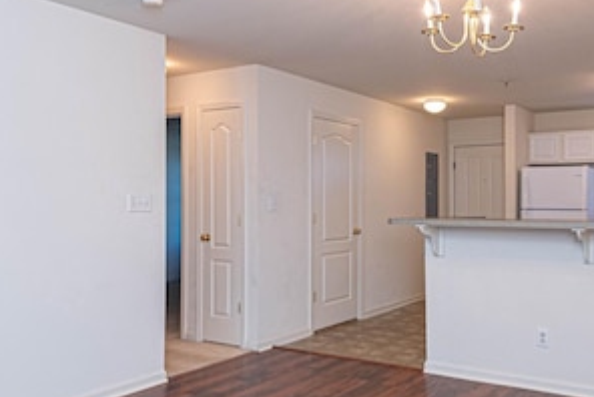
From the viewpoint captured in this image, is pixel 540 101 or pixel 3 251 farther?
pixel 540 101

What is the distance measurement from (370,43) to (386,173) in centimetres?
266

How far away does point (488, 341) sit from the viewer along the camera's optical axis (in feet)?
13.0

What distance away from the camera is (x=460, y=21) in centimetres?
377

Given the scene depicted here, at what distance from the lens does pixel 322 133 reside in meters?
5.86

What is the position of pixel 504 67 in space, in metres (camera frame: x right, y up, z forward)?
(1.75, 1.10, 4.84)

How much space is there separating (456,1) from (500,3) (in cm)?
28

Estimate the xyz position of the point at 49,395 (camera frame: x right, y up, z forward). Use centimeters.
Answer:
(-137, -114, 377)

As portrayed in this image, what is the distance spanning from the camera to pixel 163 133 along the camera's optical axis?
14.5 ft

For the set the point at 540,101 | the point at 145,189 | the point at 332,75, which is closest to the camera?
the point at 145,189

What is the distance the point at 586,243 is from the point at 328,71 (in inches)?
105

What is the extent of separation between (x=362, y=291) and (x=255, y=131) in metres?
2.24

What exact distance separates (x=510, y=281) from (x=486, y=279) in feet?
0.57

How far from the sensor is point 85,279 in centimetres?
396

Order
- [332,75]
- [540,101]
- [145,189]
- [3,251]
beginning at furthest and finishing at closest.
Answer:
1. [540,101]
2. [332,75]
3. [145,189]
4. [3,251]

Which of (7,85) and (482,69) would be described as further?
(482,69)

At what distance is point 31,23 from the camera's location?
3710mm

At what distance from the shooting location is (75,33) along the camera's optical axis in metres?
3.91

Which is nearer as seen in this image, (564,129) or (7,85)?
(7,85)

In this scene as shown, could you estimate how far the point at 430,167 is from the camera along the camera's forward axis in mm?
7607

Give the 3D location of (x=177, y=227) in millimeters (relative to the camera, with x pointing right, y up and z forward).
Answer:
(-1554, -403, 8716)

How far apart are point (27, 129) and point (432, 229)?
2.54 meters

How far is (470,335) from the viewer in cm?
404
